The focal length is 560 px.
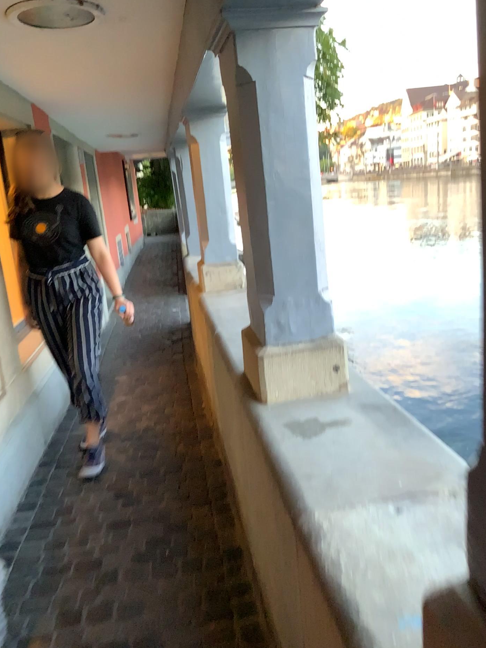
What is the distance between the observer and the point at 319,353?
172 centimetres

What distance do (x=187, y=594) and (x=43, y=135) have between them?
2.20 m

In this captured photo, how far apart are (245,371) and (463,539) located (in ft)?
3.49

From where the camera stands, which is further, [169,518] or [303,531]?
[169,518]

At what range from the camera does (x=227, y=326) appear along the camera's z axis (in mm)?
2665

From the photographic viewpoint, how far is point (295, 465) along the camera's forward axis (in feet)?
4.40

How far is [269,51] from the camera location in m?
1.52

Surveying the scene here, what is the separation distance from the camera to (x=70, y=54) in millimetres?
2779

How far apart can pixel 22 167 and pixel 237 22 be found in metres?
1.64

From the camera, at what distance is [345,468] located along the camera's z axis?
1.32 m

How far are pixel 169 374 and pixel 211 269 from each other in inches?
42.4

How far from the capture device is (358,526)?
111 cm

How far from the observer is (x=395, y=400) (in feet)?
5.54

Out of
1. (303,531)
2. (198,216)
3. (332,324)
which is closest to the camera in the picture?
(303,531)

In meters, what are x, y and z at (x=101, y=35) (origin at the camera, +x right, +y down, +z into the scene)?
(-0.65, -1.32, 2.55)

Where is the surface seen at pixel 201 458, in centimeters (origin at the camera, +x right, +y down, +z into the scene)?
(-22, 71, 298)

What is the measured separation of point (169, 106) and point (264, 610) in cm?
369

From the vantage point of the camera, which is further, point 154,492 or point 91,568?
point 154,492

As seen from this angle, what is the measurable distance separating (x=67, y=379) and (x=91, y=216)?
2.89 ft

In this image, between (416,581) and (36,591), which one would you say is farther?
(36,591)

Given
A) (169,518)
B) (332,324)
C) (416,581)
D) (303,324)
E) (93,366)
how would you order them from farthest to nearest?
(93,366) → (169,518) → (332,324) → (303,324) → (416,581)

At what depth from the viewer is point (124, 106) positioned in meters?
4.20

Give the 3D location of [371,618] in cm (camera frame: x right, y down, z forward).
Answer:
(20, 46, 88)
